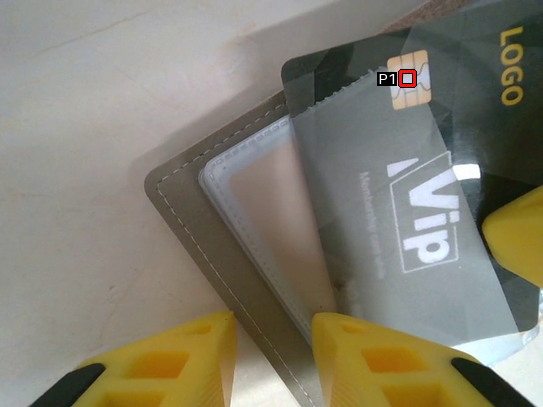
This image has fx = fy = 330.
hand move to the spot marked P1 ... 27 mm right, 65 mm up, 6 mm forward.
